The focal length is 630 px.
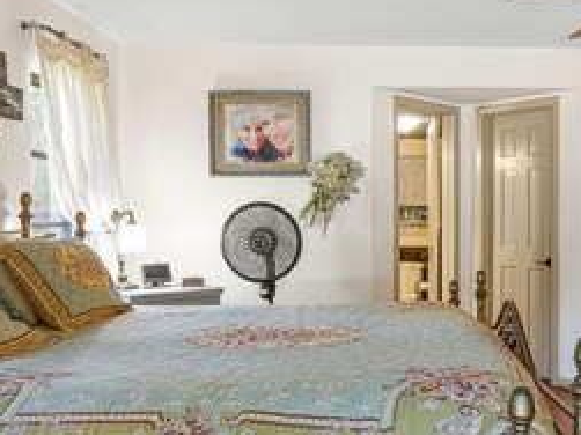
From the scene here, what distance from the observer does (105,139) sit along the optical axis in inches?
163

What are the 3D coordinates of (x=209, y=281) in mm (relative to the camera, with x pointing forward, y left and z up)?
(4565, 514, -436)

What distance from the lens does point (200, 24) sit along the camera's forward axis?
405cm

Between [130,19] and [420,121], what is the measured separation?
257cm

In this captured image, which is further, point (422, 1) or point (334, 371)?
point (422, 1)

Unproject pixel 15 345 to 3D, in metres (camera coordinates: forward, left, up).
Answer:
(2.03, 0.77, -0.37)

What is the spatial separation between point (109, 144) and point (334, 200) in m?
1.47

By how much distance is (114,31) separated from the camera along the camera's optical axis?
431 cm

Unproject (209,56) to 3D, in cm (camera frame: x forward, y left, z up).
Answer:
(455, 52, 112)

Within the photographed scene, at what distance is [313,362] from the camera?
173 cm

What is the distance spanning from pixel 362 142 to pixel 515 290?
1683 mm

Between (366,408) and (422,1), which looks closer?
(366,408)

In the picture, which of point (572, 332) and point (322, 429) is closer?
point (322, 429)

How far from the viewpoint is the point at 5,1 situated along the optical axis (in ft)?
10.9

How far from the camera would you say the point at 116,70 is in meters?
4.59

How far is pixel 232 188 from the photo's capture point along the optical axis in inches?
178

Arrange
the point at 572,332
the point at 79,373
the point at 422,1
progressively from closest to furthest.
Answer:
the point at 79,373 < the point at 422,1 < the point at 572,332

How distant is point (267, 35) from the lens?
423cm

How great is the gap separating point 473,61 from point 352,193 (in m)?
1.26

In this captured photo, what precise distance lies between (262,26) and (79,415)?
301cm

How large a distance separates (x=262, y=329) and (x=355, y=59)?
105 inches

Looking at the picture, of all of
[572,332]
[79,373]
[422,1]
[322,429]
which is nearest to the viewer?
[322,429]

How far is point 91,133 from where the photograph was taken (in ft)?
13.1
